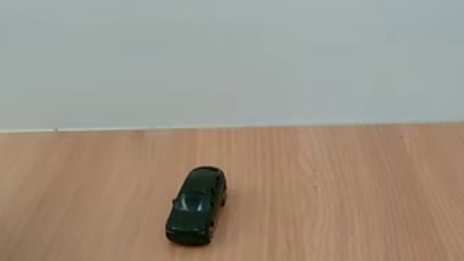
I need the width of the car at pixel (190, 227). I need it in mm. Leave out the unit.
28
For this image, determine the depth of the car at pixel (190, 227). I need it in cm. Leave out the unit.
35.1
